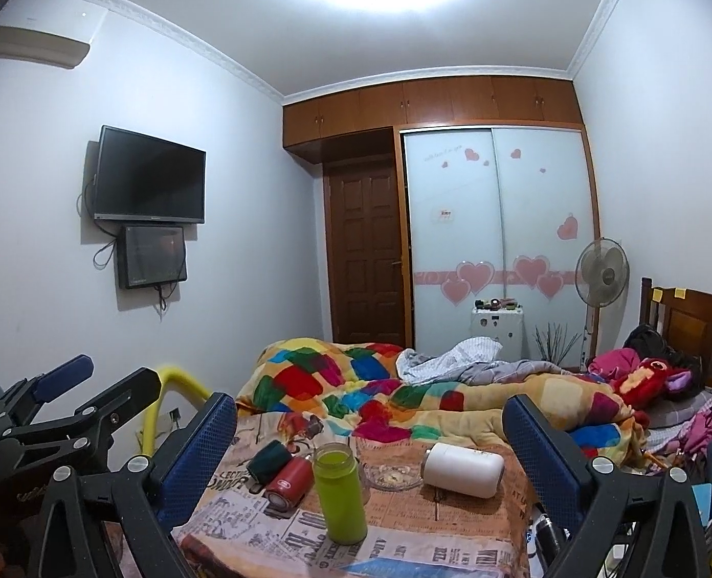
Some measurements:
Question: I'd like the distance from the camera to the table located at (x=428, y=548).
Answer: 35 centimetres.

Question: Can you tell me which is farther away, the spot at (x=204, y=336) or the spot at (x=159, y=308)?
Answer: The spot at (x=204, y=336).

Question: Give me the range from the camera to the spot at (x=286, y=360).
Answer: 117 centimetres.

Question: Quick one: depth of the spot at (x=177, y=92)?
Answer: 137 centimetres.

Question: Which is closer to where the photo was taken from, the spot at (x=188, y=226) or the spot at (x=328, y=137)?
Answer: The spot at (x=188, y=226).

Question: Distance from the spot at (x=159, y=308) to the table located at (x=428, y=548)?
Answer: 156 centimetres.

Question: What is the distance between the camera and the spot at (x=440, y=185)?
Answer: 224 centimetres.

Question: Straight-line distance, the spot at (x=440, y=185) to the spot at (x=177, y=92)?
Answer: 192 centimetres.

